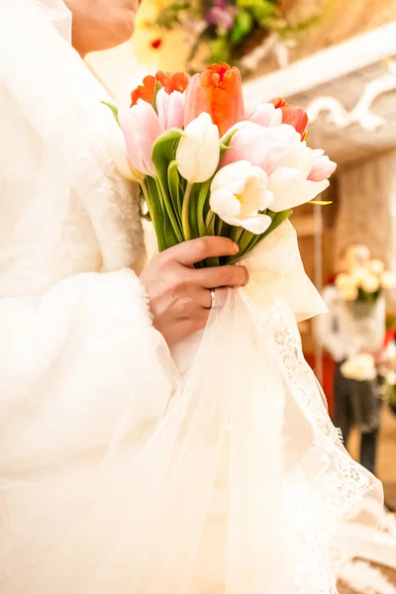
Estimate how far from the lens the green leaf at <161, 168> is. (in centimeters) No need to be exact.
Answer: Approximately 79 cm.
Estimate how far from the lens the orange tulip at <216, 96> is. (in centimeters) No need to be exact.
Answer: Approximately 77 cm.
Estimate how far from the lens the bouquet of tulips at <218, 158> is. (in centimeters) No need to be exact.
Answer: Approximately 76 cm.
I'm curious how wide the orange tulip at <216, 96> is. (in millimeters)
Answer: Approximately 54 mm.
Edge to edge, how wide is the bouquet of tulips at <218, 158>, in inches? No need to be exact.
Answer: Approximately 8 in.
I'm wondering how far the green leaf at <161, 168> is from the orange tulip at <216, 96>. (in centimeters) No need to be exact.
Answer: Approximately 9 cm.
